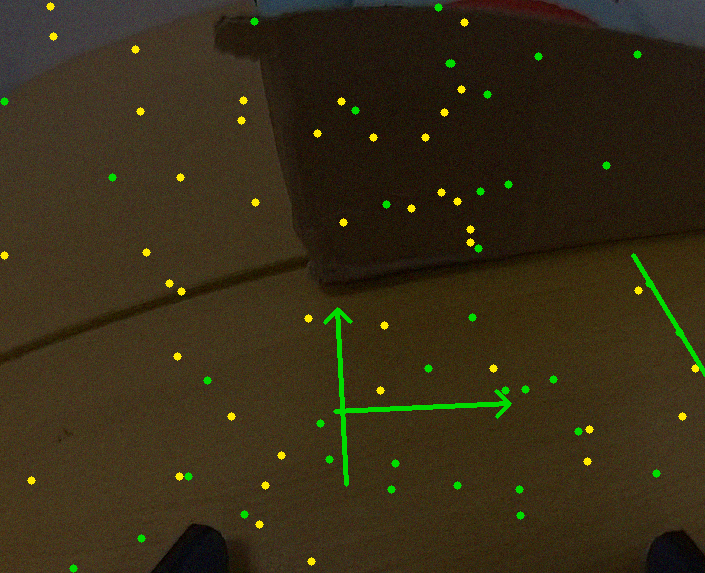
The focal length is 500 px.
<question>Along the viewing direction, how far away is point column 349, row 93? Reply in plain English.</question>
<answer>Roughly 0.124 m from the viewpoint.</answer>
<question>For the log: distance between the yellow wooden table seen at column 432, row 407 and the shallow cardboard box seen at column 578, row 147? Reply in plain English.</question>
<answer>0.094 m</answer>
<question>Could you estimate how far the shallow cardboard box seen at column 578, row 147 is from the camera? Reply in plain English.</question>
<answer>Around 0.144 m.</answer>
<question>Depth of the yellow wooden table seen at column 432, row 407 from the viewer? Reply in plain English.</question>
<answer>I'd estimate 0.140 m.</answer>
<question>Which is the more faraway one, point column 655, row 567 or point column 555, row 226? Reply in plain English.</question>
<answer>Point column 555, row 226 is deeper.</answer>
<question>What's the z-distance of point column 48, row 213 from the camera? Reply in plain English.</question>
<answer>0.269 m, roughly.</answer>
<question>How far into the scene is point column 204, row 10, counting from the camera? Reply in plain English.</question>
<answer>Approximately 0.760 m.</answer>
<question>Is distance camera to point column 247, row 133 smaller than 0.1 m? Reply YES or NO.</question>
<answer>NO</answer>
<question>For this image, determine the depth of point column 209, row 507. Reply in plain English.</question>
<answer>About 0.126 m from the camera.</answer>
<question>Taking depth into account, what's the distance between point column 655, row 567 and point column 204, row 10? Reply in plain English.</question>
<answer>About 0.938 m.</answer>
